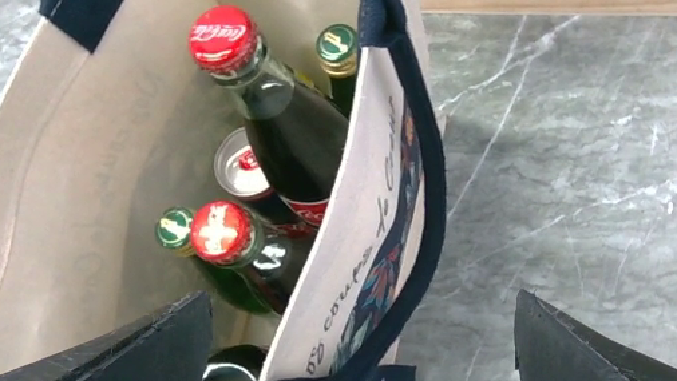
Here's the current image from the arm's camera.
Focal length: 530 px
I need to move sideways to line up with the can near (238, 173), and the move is 91 mm to the left.
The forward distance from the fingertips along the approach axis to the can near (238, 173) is 185 mm.
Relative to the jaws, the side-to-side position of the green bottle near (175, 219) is 110 mm to the left.
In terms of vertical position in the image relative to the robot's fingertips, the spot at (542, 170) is further up.
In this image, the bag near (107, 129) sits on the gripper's left.
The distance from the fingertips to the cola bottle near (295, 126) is 130 mm.
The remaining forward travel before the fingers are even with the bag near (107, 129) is 167 mm.
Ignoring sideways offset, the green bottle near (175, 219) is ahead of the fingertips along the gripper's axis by 117 mm.
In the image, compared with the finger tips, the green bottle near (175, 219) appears higher.
